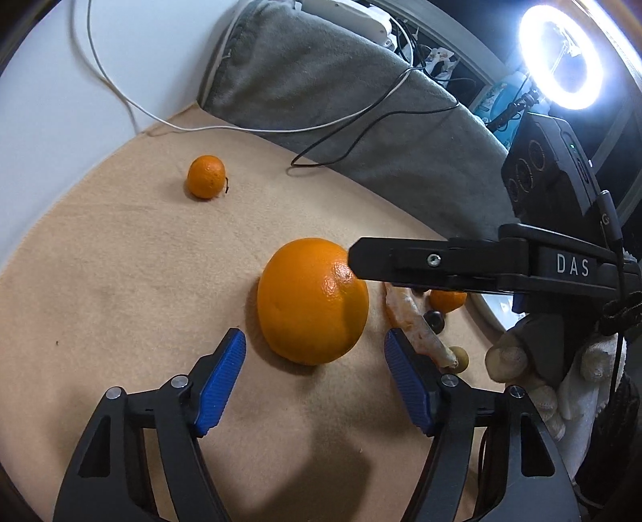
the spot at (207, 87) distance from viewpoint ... 25 centimeters.
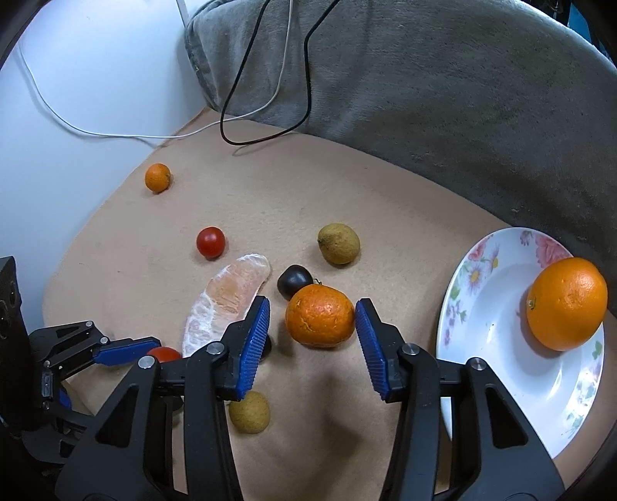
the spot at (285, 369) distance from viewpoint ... 13 centimeters.
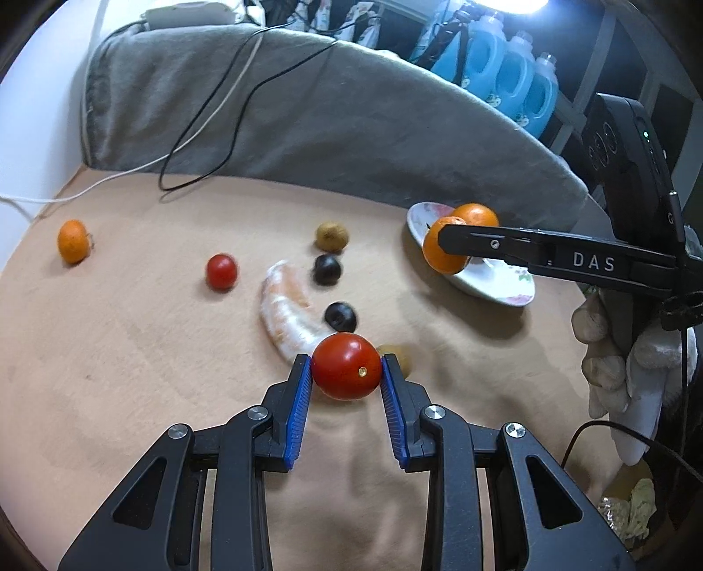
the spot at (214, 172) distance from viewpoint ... 28 centimeters.
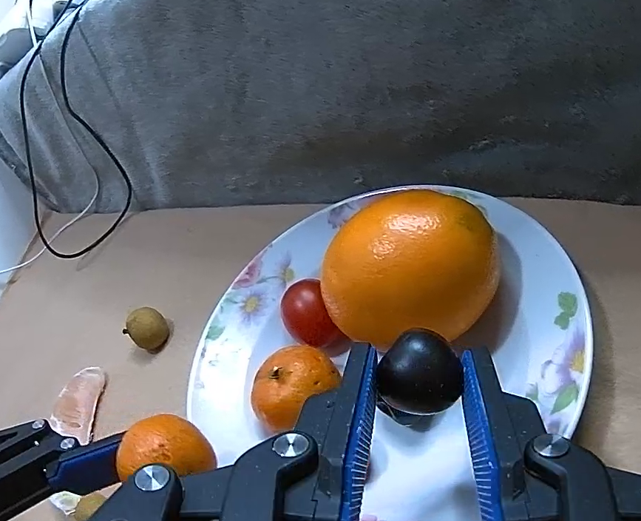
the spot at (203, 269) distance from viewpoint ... 32 centimeters.
